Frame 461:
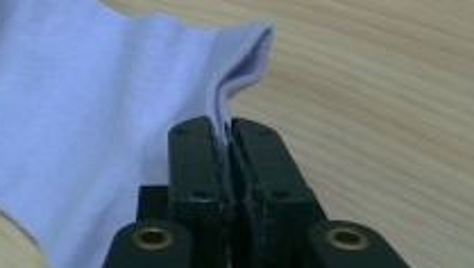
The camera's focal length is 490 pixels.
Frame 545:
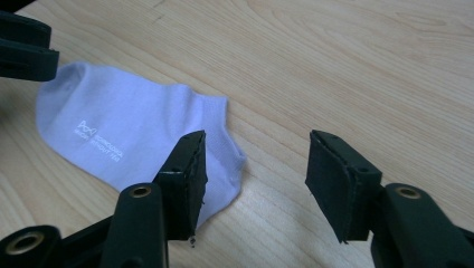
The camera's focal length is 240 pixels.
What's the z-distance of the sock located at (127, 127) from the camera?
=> 0.171 m
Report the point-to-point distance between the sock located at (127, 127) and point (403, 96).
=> 0.188 m
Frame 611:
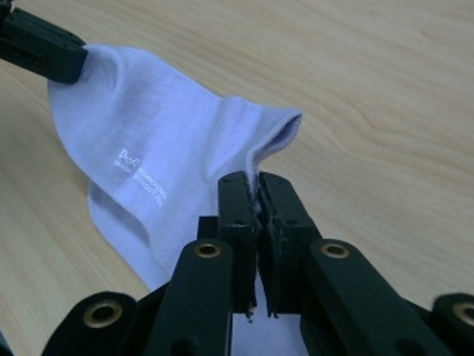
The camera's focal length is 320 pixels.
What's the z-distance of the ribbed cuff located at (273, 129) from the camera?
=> 0.110 m
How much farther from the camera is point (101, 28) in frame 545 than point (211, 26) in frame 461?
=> 0.042 m
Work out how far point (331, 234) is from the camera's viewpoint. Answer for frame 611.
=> 0.185 m
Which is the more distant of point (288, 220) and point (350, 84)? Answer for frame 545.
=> Point (350, 84)
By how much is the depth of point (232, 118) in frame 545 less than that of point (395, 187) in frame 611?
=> 0.029 m
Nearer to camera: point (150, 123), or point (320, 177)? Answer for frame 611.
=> Point (150, 123)
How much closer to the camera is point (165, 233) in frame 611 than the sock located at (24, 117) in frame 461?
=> 0.028 m
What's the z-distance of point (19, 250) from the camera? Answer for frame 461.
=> 0.156 m
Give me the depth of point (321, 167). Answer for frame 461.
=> 0.170 m
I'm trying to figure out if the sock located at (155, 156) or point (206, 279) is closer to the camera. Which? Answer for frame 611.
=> Point (206, 279)
